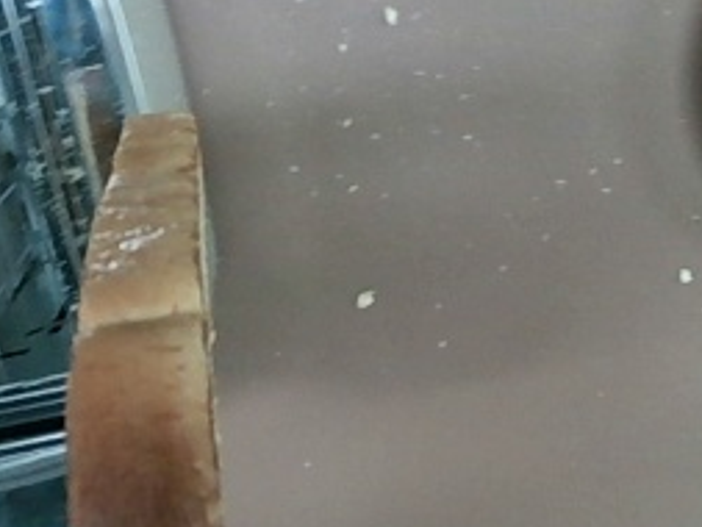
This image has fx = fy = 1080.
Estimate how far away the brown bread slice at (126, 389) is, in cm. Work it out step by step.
True size ≈ 1.8 cm
Opposite edges: (68, 392), (212, 385)
Size in pixels = √((212 - 68)² + (392 - 385)²) = 144 px
Depth = focal length × true size / size in pixels = 1080 × 1.8 / 144 = 13.5 cm
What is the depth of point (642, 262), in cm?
50.4
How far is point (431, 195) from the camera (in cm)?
49.6
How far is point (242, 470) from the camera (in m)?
0.534
